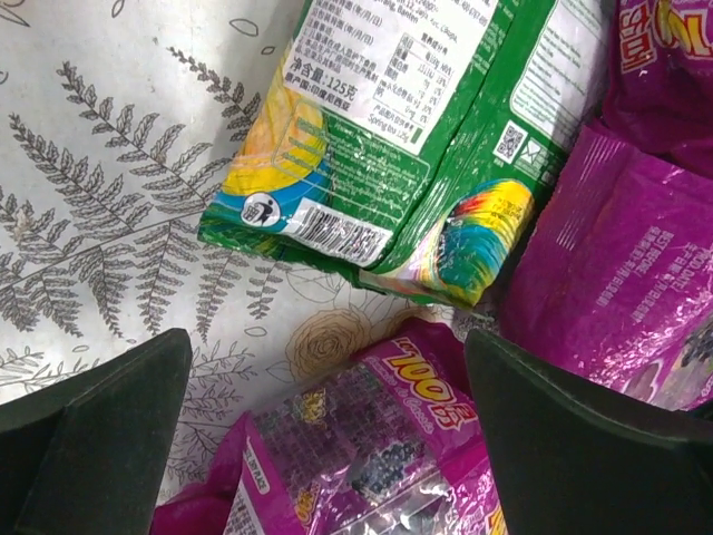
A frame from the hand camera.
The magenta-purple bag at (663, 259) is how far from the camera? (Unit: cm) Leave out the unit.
15
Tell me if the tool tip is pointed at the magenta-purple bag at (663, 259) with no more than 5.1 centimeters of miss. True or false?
false
